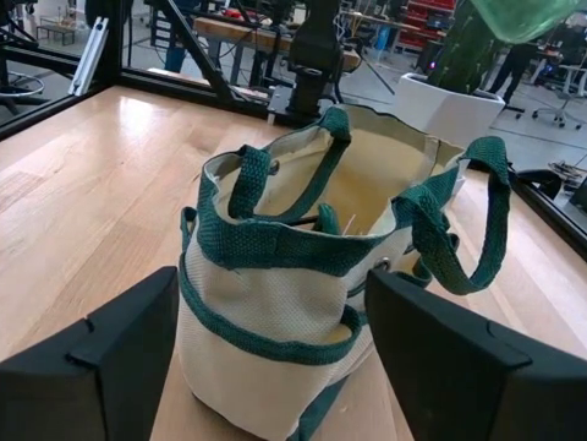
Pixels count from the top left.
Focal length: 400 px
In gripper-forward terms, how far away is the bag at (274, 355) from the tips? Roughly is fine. Approximately 3 cm.
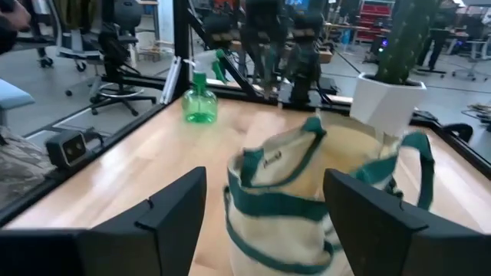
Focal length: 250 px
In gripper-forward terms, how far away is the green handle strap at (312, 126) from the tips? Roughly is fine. Approximately 17 cm.
